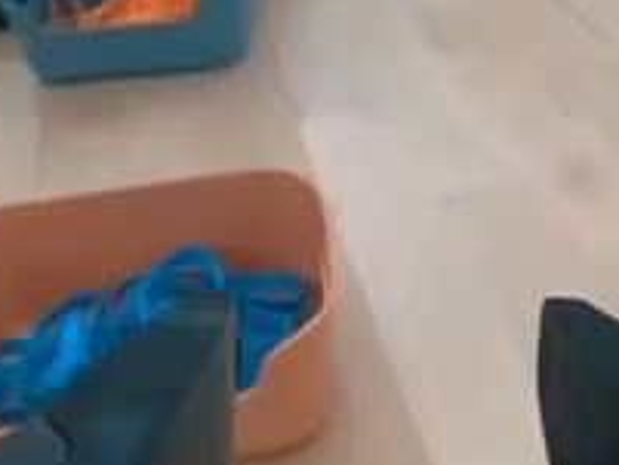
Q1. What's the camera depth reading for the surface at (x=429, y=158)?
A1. Approximately 48.8 cm

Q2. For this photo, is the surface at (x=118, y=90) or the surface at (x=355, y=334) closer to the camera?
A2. The surface at (x=355, y=334)

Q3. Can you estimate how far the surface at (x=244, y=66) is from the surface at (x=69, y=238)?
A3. Approximately 22.9 cm

